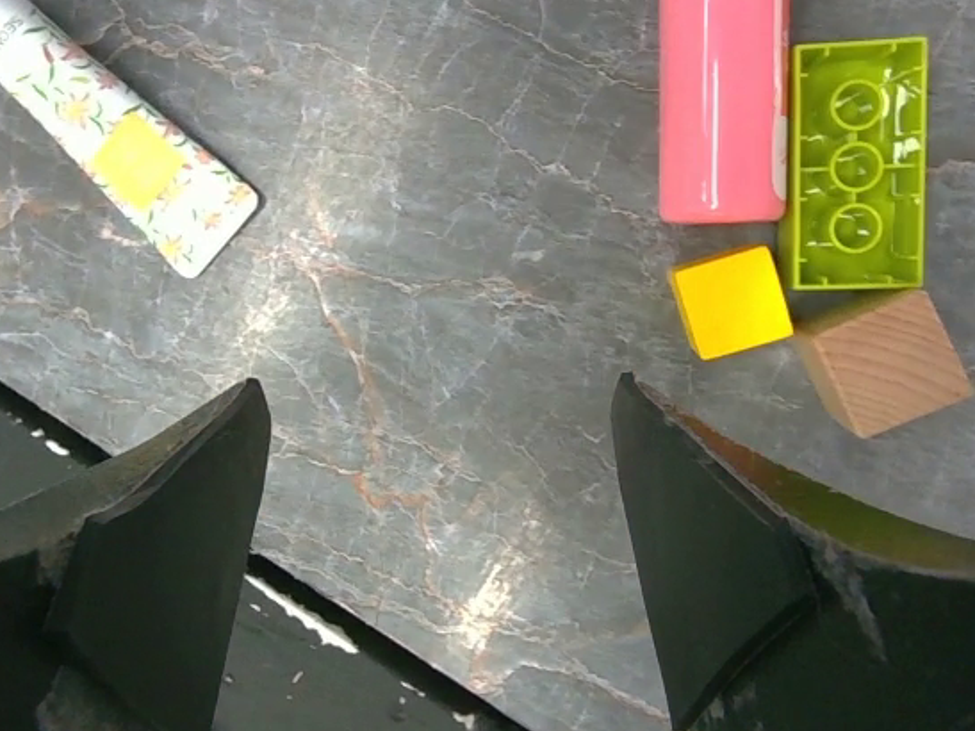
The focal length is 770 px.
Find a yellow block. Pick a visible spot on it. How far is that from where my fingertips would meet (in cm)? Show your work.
Where the fingertips would meet: at (438, 398), depth ≈ 15.0 cm
Yellow block: at (726, 286), depth ≈ 20.4 cm
Forward = object depth - fingertip depth = 20.4 - 15.0 = 5.4 cm
Right of the fingertips ≈ 7.6 cm
Down from the fingertips ≈ -2.3 cm
Distance = sqrt(forward^2 + right^2 + down^2) = sqrt(5.4^2 + 7.6^2 + (-2.3)^2) = 9.6 cm
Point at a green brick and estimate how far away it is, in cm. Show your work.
Position in the image: (852, 227)
Edges: (850, 287), (856, 41)
Size in the image = sqrt((856 - 850)^2 + (287 - 41)^2) = 246 px
Physical size ≈ 6.4 cm
Depth = focal length * physical size / size in the image = 770 * 6.4 / 246 = 20.0 cm
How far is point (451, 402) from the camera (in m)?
0.247
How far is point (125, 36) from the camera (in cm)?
25.5
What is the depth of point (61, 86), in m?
0.241
